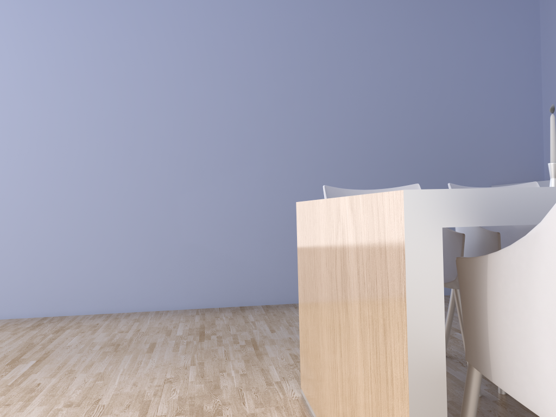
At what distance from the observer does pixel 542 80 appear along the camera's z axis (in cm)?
385

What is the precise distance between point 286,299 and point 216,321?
0.68 meters

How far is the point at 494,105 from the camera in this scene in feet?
12.4

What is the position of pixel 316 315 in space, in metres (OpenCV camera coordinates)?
(0.12, 0.34, 1.51)

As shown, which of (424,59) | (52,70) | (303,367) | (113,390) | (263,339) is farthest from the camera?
(424,59)

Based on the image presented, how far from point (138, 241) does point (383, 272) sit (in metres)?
2.73

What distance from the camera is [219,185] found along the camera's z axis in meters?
3.47

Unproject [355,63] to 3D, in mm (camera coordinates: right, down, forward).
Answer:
(586, -1093, 3624)

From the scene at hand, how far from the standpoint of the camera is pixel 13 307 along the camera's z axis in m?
3.26

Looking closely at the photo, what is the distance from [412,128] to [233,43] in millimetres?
1489

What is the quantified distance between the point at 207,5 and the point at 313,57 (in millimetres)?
848

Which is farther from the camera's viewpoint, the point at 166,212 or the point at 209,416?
the point at 166,212

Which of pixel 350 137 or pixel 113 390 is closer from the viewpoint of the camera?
pixel 113 390

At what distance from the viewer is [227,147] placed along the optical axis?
348cm

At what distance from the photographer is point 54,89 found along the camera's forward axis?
3.31m

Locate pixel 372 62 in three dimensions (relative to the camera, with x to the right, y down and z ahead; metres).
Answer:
(0.72, -1.10, 3.64)

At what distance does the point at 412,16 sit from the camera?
12.1 feet

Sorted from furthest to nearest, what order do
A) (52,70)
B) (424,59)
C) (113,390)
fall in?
(424,59), (52,70), (113,390)

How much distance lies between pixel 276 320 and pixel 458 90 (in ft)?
7.44

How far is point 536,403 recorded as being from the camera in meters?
0.73

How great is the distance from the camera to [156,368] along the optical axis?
2140mm

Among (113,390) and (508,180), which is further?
(508,180)

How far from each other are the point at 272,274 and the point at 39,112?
1.97m
